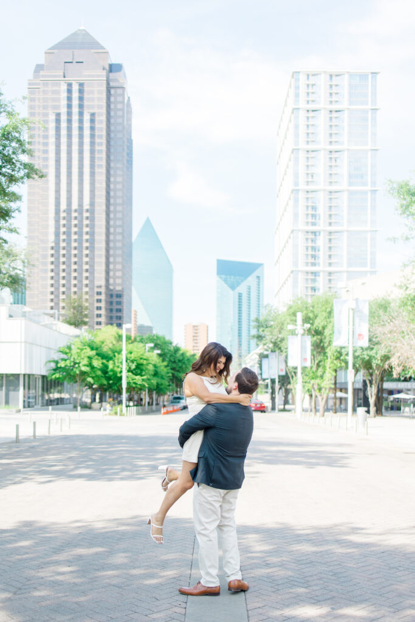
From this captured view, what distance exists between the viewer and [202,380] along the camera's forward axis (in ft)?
16.8

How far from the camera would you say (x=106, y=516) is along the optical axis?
8227 mm

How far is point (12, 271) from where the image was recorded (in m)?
33.6

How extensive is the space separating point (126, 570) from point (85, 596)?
0.75 metres

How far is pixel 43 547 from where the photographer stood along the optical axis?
21.4 ft

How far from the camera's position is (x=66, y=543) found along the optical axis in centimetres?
668

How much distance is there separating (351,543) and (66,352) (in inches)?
1944

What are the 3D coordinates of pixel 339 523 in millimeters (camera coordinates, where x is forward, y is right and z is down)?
(7902, 1635, 2641)

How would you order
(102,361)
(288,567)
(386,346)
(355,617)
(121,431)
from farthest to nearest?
(102,361) > (386,346) > (121,431) > (288,567) > (355,617)

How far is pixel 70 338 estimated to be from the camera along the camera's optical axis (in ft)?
225

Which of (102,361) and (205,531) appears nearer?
(205,531)

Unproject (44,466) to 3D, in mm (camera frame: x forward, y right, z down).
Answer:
(13727, -3521, 3357)

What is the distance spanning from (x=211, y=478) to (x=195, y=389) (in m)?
0.69

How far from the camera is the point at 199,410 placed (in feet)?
16.7

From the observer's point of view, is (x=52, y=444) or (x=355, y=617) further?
(x=52, y=444)

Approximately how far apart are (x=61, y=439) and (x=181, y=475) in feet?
56.8

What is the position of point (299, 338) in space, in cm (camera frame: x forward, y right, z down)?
(4541, 654, 197)

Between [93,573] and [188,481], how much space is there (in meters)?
1.26

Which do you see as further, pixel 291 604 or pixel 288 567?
pixel 288 567

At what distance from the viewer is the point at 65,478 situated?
11.8 meters

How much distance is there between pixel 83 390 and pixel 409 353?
45475 millimetres

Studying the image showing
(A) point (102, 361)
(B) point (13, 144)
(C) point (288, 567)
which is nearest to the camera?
(C) point (288, 567)

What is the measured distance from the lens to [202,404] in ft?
16.8
